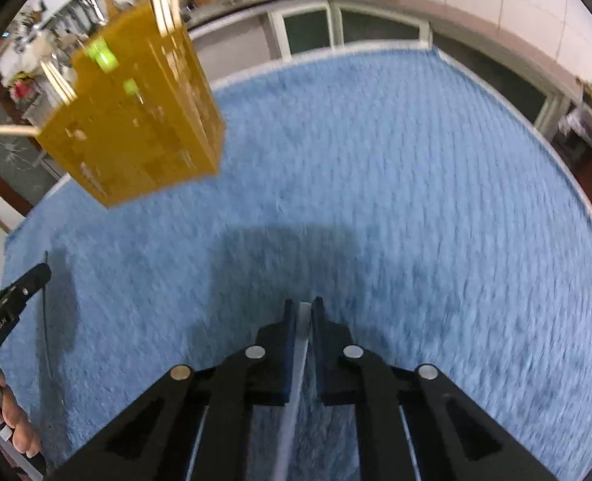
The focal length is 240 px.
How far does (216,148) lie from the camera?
19.8 centimetres

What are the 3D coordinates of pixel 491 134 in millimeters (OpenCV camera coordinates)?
(208, -114, 180)

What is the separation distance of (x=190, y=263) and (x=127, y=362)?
98mm

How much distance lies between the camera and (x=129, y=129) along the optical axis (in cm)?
14.0

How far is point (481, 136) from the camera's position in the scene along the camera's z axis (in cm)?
18.0

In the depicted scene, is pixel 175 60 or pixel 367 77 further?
pixel 367 77

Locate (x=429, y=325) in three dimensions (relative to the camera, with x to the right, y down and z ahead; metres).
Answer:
(0.079, 0.050, 0.123)

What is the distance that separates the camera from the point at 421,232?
14.9cm

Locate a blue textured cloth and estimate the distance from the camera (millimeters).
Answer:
(421,179), 167 millimeters

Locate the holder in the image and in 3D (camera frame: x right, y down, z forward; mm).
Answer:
(134, 128), at (-122, -84, 141)

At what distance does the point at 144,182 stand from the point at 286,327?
0.189 meters

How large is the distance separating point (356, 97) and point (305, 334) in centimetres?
23.5

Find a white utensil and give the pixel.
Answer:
(299, 361)

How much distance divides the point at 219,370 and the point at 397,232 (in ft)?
0.435

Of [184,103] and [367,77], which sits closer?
[184,103]

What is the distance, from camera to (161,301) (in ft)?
0.512

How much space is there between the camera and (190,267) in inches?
6.48

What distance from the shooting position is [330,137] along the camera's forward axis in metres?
0.201

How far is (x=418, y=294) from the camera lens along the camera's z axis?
0.434 ft

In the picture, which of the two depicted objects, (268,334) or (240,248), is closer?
(268,334)
